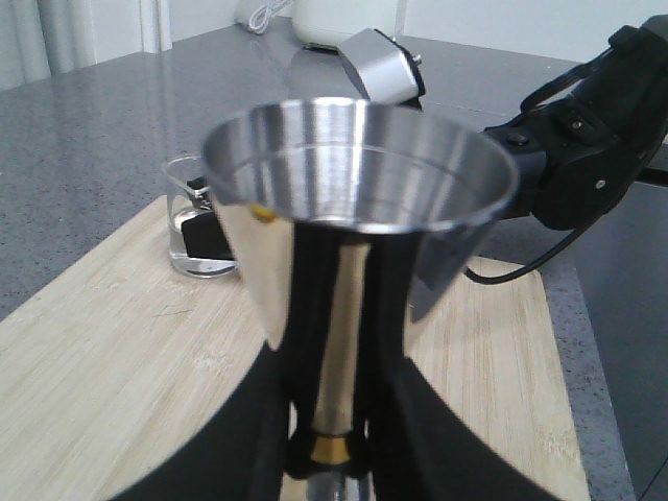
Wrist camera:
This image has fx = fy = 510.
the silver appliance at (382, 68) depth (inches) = 10.2
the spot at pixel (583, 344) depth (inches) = 12.7
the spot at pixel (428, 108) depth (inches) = 29.5
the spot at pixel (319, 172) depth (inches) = 4.5
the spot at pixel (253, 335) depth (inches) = 10.6
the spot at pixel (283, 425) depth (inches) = 3.1
